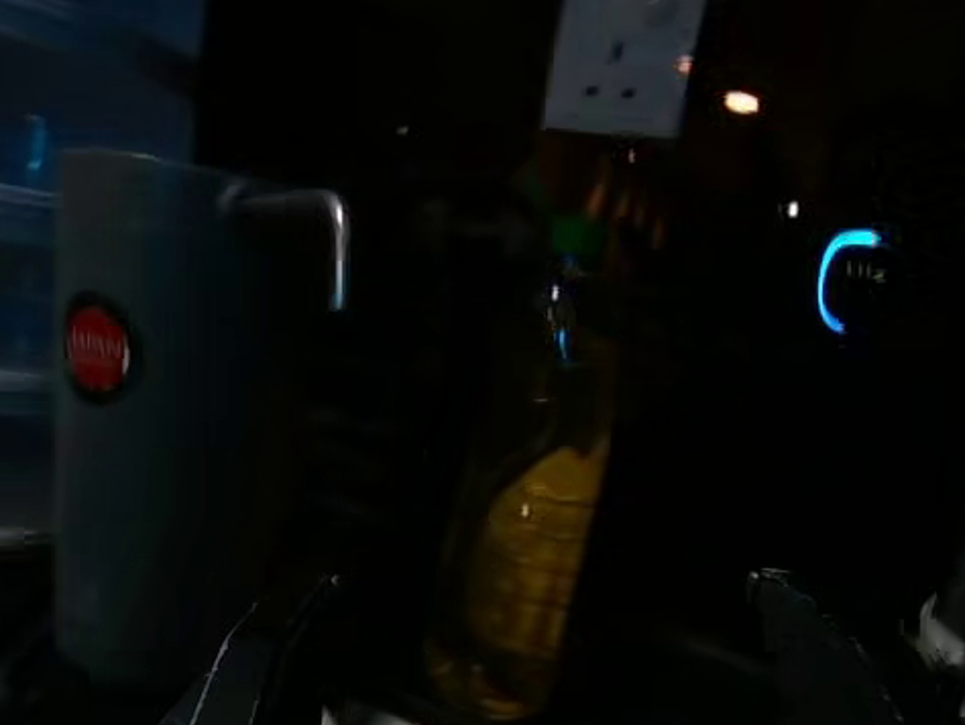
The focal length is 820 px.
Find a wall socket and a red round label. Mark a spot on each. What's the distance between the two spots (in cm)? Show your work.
Wall socket: at (623, 51), depth ~ 42.8 cm
Red round label: at (98, 351), depth ~ 35.4 cm
Gap in the image plane ~ 29.3 cm
Depth gap = 42.8 - 35.4 = 7.4 cm
Straight-line distance = sqrt(gap in the image plane**2 + depth gap**2) = sqrt(29.3**2 + 7.4**2) = 30.2 cm
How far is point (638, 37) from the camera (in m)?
0.424
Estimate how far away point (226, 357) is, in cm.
35.7
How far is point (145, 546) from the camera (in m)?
0.373
